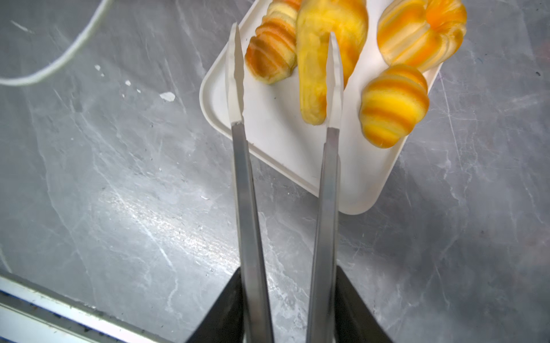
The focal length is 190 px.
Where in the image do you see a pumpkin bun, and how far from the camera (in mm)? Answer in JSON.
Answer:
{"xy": [422, 32], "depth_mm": 200}

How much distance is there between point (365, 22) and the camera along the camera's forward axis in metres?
0.167

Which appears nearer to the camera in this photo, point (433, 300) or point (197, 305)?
point (197, 305)

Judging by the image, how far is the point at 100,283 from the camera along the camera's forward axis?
0.577 ft

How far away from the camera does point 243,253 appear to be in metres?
0.074

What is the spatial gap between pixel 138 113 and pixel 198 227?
12.0 cm

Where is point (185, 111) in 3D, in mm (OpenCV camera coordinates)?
(-104, -52, 195)

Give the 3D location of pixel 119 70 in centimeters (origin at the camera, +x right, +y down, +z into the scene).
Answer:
(-16.2, -8.5, 18.3)

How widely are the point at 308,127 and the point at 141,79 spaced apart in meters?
0.174

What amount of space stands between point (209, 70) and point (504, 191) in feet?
1.401

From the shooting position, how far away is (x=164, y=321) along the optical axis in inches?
7.32

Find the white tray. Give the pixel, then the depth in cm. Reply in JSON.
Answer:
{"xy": [283, 142], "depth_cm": 21.3}

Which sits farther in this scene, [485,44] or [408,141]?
[485,44]

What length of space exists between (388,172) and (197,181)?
0.212m

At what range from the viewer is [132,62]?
18.6 centimetres

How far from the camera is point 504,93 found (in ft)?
0.950

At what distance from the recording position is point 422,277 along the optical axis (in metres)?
0.250

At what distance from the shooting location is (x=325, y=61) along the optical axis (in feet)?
0.557

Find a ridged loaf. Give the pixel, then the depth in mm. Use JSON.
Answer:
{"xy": [273, 56], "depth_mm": 185}

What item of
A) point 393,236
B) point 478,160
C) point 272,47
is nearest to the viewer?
point 272,47
